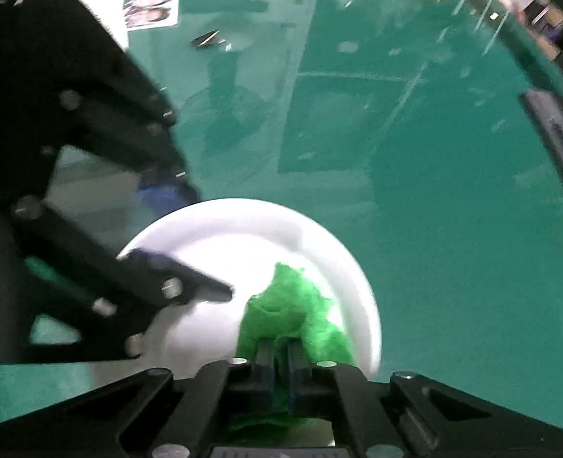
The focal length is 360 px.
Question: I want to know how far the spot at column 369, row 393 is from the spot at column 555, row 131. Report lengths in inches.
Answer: 15.4 in

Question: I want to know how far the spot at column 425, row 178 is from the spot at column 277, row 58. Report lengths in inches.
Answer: 6.2 in

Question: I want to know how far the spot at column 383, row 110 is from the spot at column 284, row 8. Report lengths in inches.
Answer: 6.3 in

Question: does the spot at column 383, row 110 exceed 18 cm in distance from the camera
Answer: yep

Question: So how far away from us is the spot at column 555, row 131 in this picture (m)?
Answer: 0.306 m

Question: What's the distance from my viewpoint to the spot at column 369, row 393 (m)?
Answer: 0.077 m

